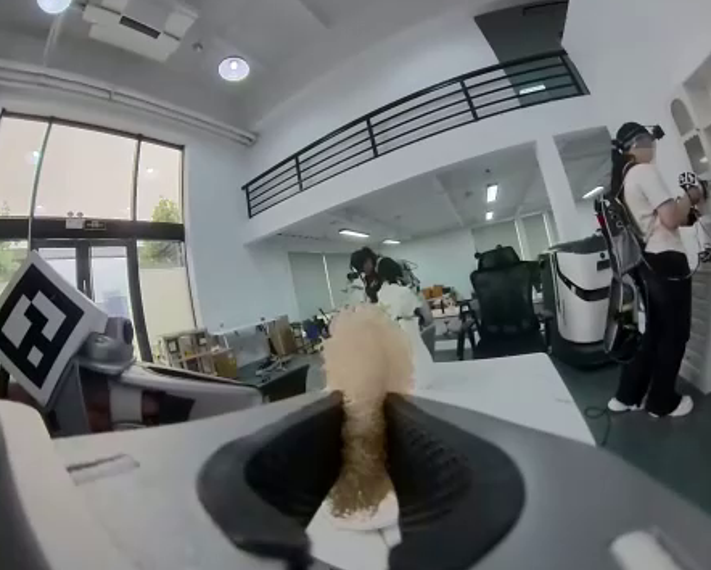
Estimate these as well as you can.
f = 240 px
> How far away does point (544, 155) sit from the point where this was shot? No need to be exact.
7 ft
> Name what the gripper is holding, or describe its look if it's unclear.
A brush-like object with tan bristles
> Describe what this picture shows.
A gripper with black fingers holds a fuzzy tan, brush-like object in a bright indoor space, where two people wearing head-mounted gear stand near tables, an office chair and a white and black machine.
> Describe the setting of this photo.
It is a large white-walled indoor workspace with tall windows and a balcony with a black railing.
